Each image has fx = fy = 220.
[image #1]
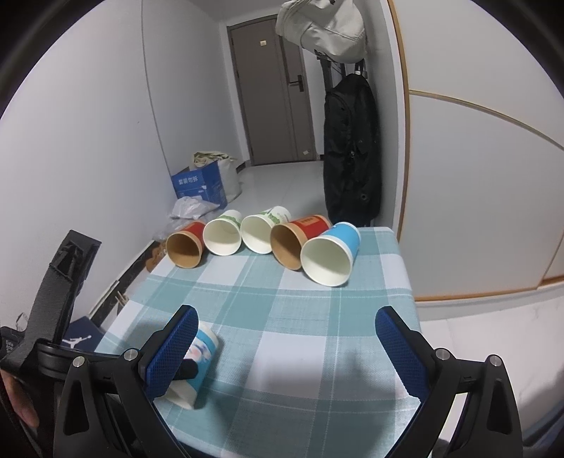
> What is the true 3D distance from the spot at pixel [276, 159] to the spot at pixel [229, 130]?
approx. 72.4 cm
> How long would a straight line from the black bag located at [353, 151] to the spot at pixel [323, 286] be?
approx. 37.8 cm
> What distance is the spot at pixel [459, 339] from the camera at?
approx. 52.7 cm
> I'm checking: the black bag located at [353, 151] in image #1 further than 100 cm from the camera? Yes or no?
no
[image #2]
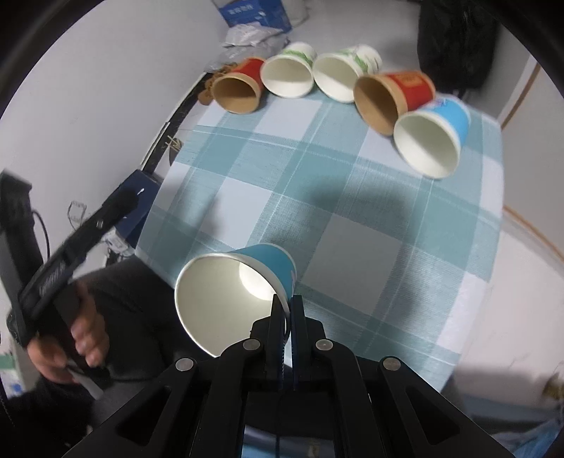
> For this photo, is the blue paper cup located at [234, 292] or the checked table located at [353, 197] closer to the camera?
the blue paper cup
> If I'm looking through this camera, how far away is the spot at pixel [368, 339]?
approx. 17.7 cm
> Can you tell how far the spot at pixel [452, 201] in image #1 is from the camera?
approx. 37.5 cm
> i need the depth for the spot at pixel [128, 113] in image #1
approx. 88.6 cm
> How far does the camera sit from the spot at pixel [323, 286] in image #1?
approx. 29.1 cm
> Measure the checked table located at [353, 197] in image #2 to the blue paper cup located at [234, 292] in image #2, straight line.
approx. 14.3 cm
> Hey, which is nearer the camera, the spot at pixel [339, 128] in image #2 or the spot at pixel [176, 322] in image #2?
the spot at pixel [339, 128] in image #2
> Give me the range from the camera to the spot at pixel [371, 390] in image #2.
approx. 6.2 cm
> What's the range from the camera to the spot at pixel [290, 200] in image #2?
approx. 22.7 cm
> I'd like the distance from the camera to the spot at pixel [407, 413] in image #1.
approx. 13.0 cm
